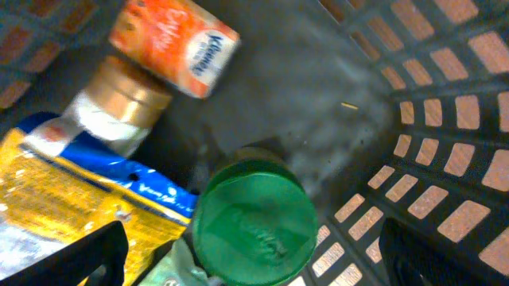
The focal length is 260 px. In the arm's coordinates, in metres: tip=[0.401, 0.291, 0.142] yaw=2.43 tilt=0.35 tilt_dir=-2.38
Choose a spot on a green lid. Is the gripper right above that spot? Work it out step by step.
Green lid: pixel (255, 226)
Spot straight below the gripper: (250, 200)
Offset right in the picture ≈ 0.002 m
Offset up in the picture ≈ -0.013 m
Picture right, in the arm's axes = (cos(yaw), sin(yaw)) = (cos(2.43), sin(2.43)) = (-0.757, 0.653)
Picture up, in the arm's axes = (-sin(yaw), cos(yaw)) = (-0.653, -0.757)
Move = offset right × picture right + offset up × picture up = 0.002 × (-0.757, 0.653) + (-0.013) × (-0.653, -0.757) = (0.007, 0.011) m
New position = tip + move = (0.401, 0.291) + (0.007, 0.011) = (0.408, 0.302) m
Distance to move = √(0.007² + 0.011²) = 0.013 m
Lined up (within 0.02 m)? 0.013 < 0.02, so yes
